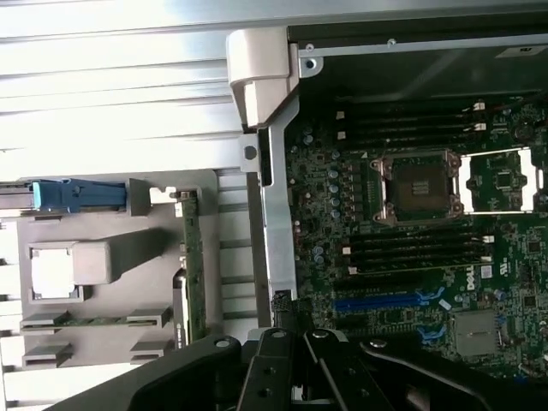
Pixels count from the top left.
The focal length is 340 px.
Question: Is it pixel (63,152) or pixel (503,31) that's closer to the camera?
Answer: pixel (503,31)

Question: How far off is pixel (377,249) from whoever took this picture? Report lengths in cm. Digits only.
Answer: 35.3

Question: Is it the case that pixel (196,348) is closer to the camera than pixel (296,162)?
Answer: Yes

Question: What is the depth value of pixel (16,35)? Report lengths in cm. Digits only.
Answer: 36.3

Question: please estimate depth for pixel (217,282)
Report lengths in cm. Digits only.
Answer: 36.8

